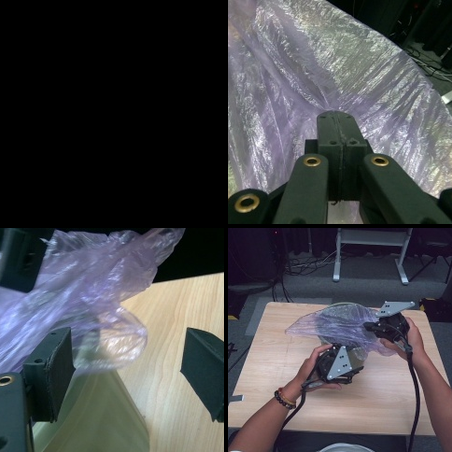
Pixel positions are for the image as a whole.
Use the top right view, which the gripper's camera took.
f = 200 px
Prompt: Depth reading at the point at x=344, y=163 (inches)? Number only.
Response: 3.2

Prompt: Can you estimate how far the point at x=344, y=163 is from the point at x=388, y=30 (inches)? Number only.
Response: 64.4

Prompt: Tell me the distance from the camera to the point at x=388, y=30. Use inches. Number only.
Response: 61.1

